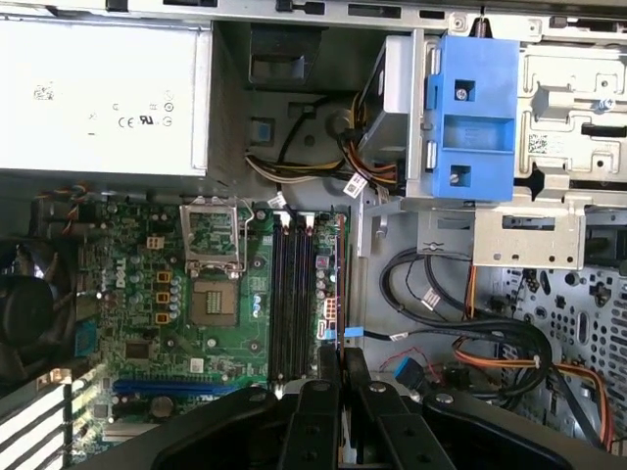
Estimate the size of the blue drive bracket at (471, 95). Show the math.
Physical size ≈ 8.2 cm
Endpoints: (467, 199), (474, 37)
Size in the image = √((474 - 467)² + (199 - 37)²) = 162 px
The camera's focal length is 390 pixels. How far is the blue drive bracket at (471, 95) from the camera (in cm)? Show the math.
Depth = focal length · physical size / size in the image = 390 · 8.2 / 162 = 19.7 cm
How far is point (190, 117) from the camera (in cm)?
20.1
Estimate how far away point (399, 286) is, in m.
0.36
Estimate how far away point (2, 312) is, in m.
0.22
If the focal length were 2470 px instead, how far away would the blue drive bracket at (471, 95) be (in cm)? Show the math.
Depth = focal length · physical size / size in the image = 2470 · 8.2 / 162 = 125.0 cm
